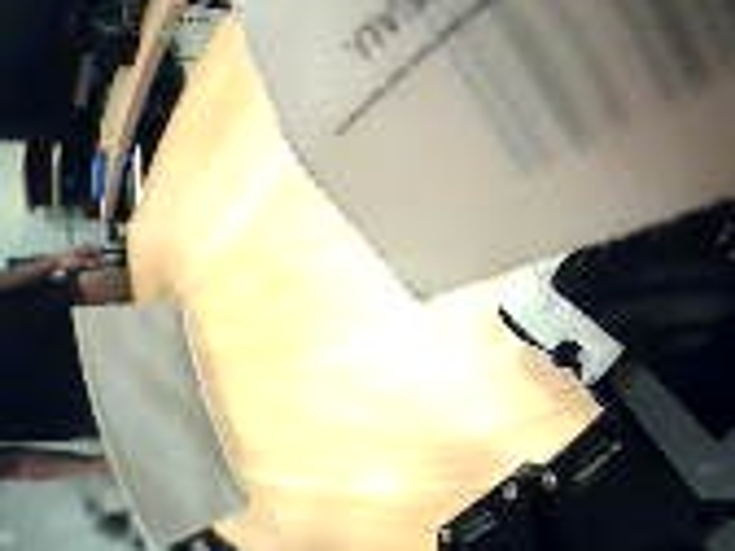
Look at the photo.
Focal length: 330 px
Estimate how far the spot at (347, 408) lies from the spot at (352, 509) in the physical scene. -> 11.3cm.
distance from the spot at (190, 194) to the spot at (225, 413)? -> 29.8cm.
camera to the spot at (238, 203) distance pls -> 32.3cm.
